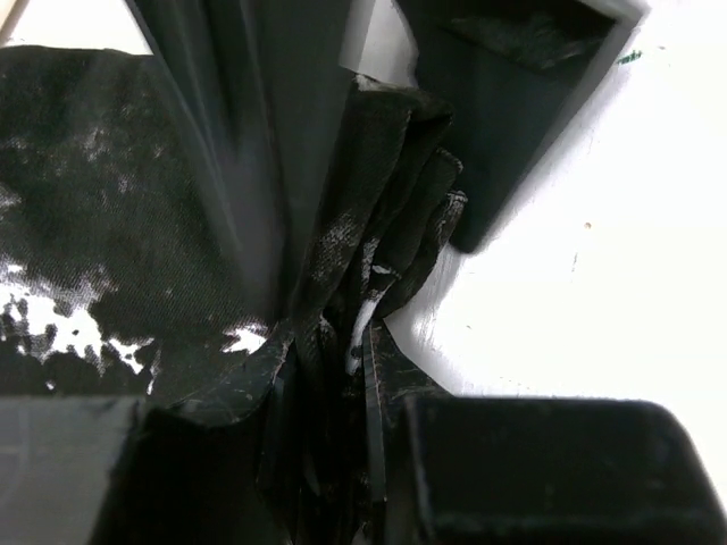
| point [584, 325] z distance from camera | 14.2 cm |
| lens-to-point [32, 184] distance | 15.2 cm |
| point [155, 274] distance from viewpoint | 14.6 cm |
